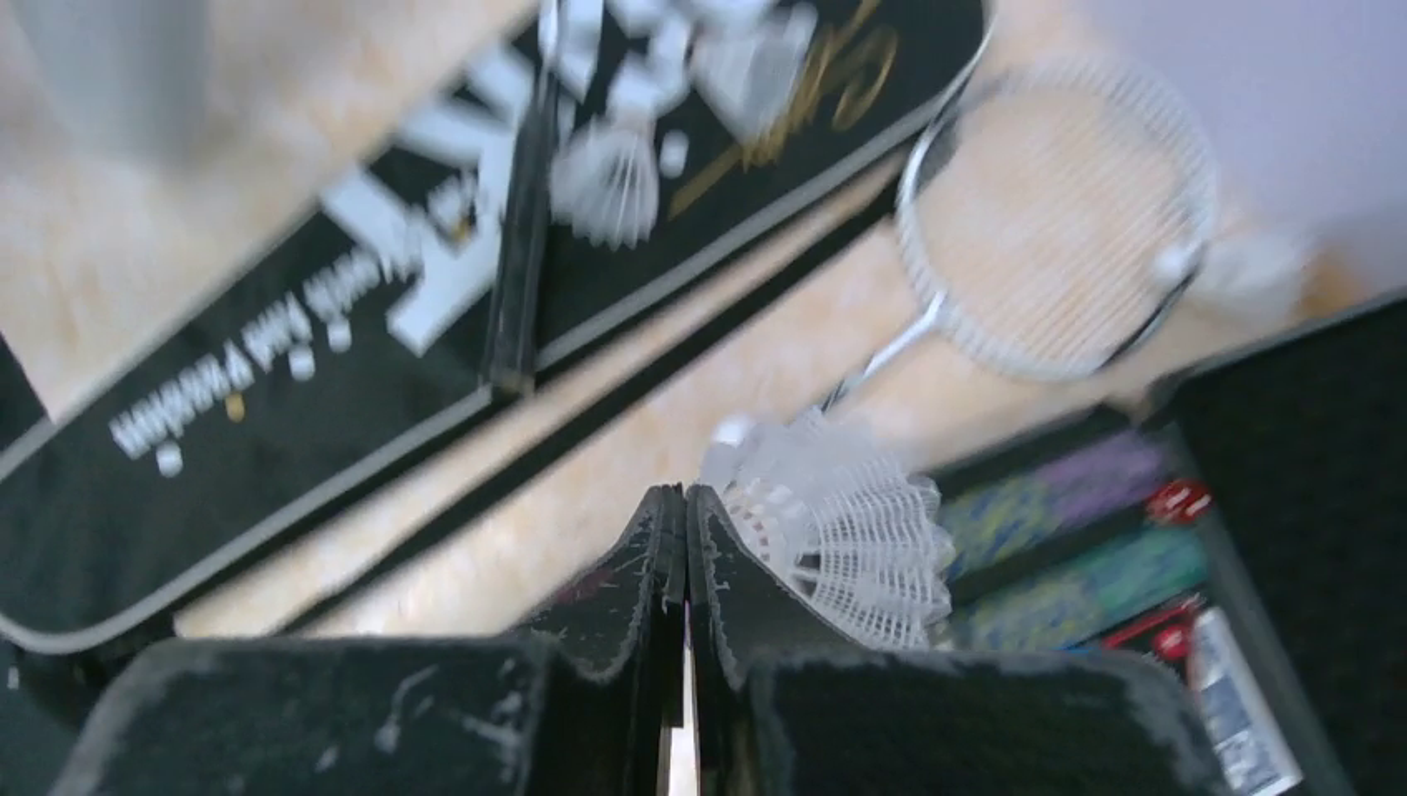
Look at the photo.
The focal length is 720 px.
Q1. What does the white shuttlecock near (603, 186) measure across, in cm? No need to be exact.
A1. ~6 cm.

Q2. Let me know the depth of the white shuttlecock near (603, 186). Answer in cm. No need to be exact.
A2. ~43 cm.

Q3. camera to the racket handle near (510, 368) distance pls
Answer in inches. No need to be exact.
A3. ~15 in.

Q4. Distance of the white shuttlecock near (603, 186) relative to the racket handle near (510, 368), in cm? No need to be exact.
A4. ~13 cm.

